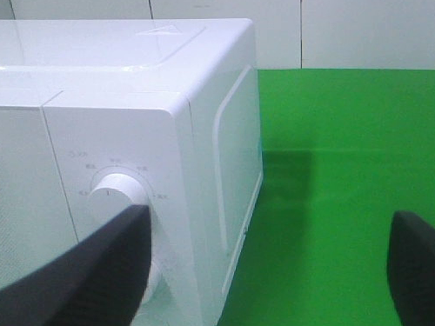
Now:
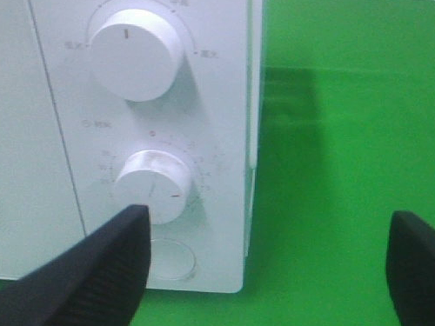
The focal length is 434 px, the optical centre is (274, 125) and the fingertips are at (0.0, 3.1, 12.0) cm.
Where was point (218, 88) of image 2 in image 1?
[171, 214]
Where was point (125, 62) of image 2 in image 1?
[109, 207]
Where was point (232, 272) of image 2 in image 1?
out of view
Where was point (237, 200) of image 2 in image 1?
[192, 287]
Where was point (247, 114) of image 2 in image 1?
[198, 227]
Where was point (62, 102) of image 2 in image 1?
[77, 225]
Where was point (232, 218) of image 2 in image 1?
[192, 299]
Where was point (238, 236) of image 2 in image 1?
[199, 312]
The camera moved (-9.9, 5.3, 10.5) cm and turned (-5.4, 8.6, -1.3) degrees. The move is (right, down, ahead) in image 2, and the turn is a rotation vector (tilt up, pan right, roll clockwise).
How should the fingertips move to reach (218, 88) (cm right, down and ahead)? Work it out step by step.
Same point in image 1: (171, 214)
Lens distortion: small
Corrected for the turn = (171, 214) rotated by (5.4, -8.6, 1.3) degrees = (100, 172)
Disparity in x = 100 − 218 = -118 px
Pixels from centre = 100 − 274 = -174 px
Depth = (focal length × move right − pixels from centre × move ahead) ÷ disparity = (434 × (-9.9) − (-174) × 10.5) ÷ (-118) = (-4296.6 − (-1827)) ÷ (-118) = -2469.6 ÷ (-118) = 20.9 cm
Right of the camera = (x − centre x) × depth ÷ focal length = (218 − 274) × 20.9 ÷ 434 = -2.7 cm
Down from the camera = (y − centre y) × depth ÷ focal length = (88 − 125) × 20.9 ÷ 434 = -1.8 cm
From the fingertips = (right, down, depth) − fingertips = (-2.7, -1.8, 20.9) − (0.0, 3.1, 12.0) = (-2.7, -4.9, 8.9) cm
Between the fingers? no
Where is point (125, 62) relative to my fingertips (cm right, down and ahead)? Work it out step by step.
Same point in image 1: (109, 207)
Lens distortion: small
Corrected for the turn = (109, 207) rotated by (5.4, -8.6, 1.3) degrees = (31, 165)
Disparity in y = 165 − 62 = 103 px
Pixels from centre = 165 − 125 = 40 px
Depth = (focal length × move down − pixels from centre × move ahead) ÷ disparity = (434 × 5.3 − 40 × 10.5) ÷ 103 = (2300.2 − 420) ÷ 103 = 1880.2 ÷ 103 = 18.3 cm
Right of the camera = (x − centre x) × depth ÷ focal length = (125 − 274) × 18.3 ÷ 434 = -6.3 cm
Down from the camera = (y − centre y) × depth ÷ focal length = (62 − 125) × 18.3 ÷ 434 = -2.7 cm
From the fingertips = (right, down, depth) − fingertips = (-6.3, -2.7, 18.3) − (0.0, 3.1, 12.0) = (-6.3, -5.8, 6.3) cm
Between the fingers? no
